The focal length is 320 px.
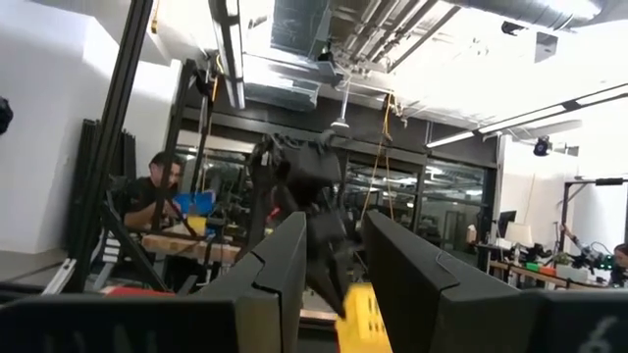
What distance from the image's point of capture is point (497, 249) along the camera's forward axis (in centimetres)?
368.7

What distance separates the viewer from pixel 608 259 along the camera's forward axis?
117.81 inches

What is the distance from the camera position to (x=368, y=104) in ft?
16.95

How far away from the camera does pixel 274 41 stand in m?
3.49

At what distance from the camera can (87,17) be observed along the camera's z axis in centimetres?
351.0

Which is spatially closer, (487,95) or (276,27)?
(276,27)

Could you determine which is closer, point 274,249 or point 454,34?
point 274,249

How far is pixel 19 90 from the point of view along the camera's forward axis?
130.21 inches

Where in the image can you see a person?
[158,200]

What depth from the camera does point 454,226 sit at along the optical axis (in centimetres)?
513.7

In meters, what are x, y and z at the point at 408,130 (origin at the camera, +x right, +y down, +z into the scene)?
(1.646, -0.751, 5.313)

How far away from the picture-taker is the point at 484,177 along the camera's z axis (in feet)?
17.45

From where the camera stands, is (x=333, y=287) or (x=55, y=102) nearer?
(x=333, y=287)

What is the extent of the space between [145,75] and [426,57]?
11.681 feet

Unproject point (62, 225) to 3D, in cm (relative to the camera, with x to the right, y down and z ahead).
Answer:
(-277.4, 55.2, 353.0)

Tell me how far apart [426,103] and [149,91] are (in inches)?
154.64

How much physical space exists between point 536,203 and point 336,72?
11.662 ft

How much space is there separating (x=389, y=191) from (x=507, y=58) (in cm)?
249.0
